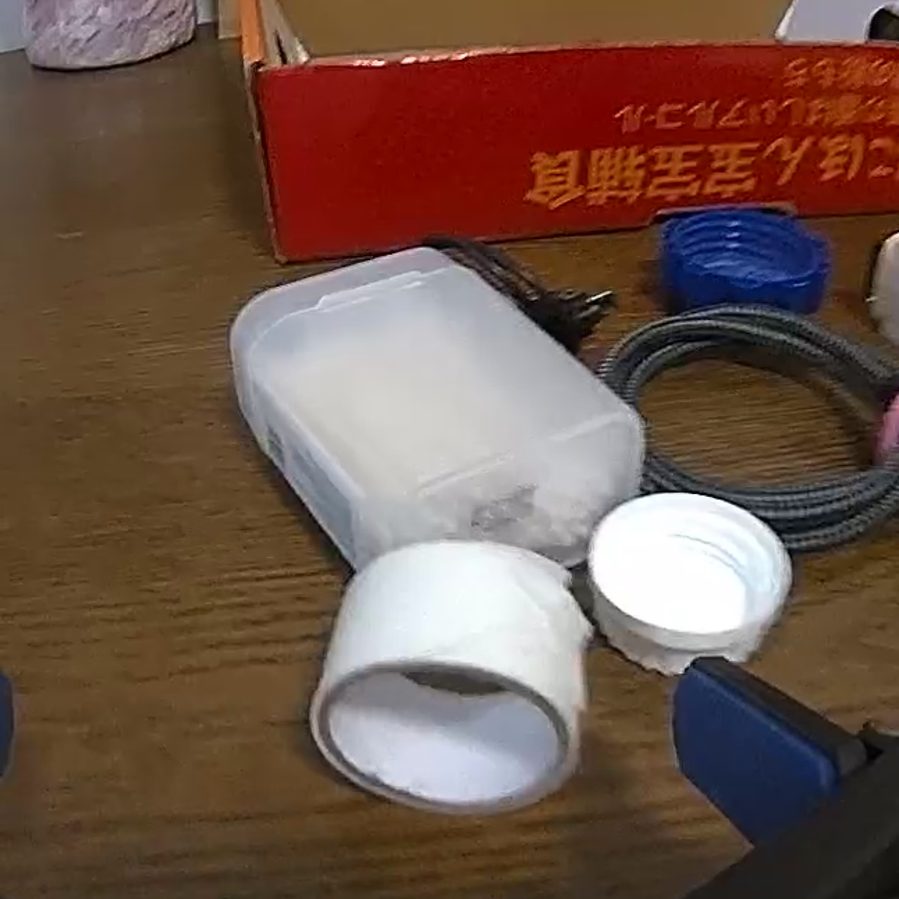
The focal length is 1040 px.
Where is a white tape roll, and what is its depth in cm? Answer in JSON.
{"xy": [447, 703], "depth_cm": 18.0}
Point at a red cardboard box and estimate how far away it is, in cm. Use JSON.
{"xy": [540, 82], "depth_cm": 32.0}
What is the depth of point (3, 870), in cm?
17.3
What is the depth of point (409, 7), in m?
0.523
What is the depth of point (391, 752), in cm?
17.9
